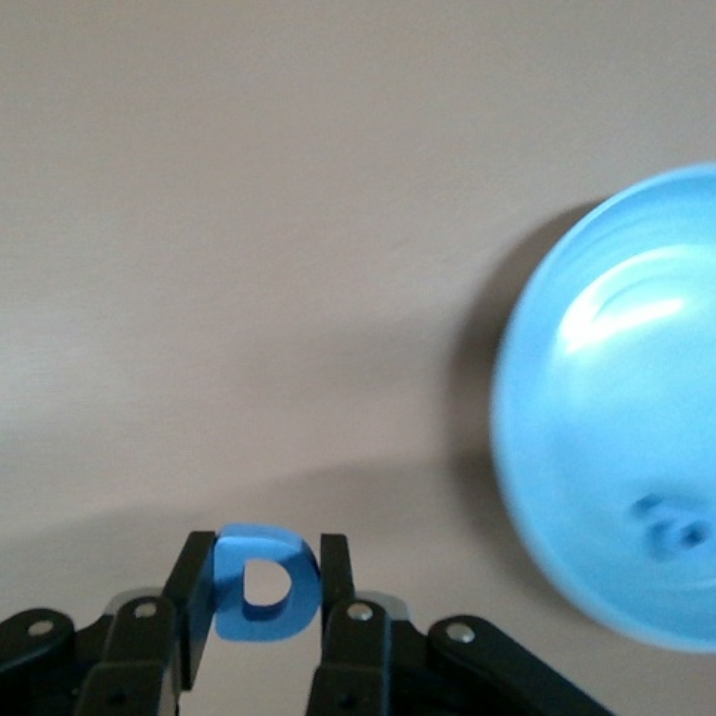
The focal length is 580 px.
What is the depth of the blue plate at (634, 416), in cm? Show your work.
Actual size ≈ 17.9 cm
Opposite edges: (633, 187), (633, 634)
Size in the image = 634 - 187 = 447 px
Depth = focal length × actual size / size in the image = 580 × 17.9 / 447 = 23.2 cm
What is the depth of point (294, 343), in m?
0.245
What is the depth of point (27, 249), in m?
0.235
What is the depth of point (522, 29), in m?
0.252
